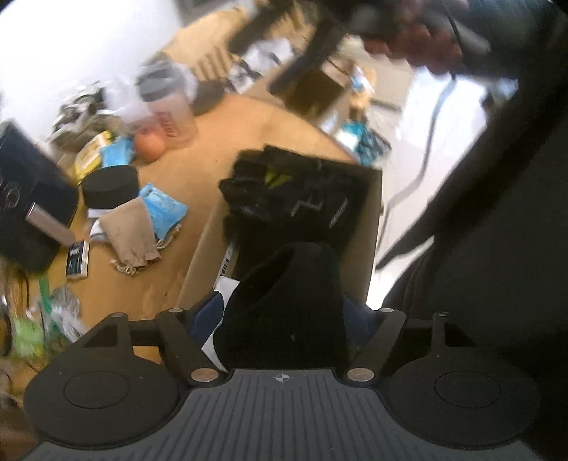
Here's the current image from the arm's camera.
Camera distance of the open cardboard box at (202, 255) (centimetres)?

24.3 cm

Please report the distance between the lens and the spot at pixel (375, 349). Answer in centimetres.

6.9 cm

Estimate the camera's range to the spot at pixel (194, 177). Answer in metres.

0.478 m

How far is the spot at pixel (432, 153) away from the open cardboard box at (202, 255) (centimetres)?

173.8 cm

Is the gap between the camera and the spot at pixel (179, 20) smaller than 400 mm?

No

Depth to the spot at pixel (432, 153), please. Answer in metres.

1.489 m

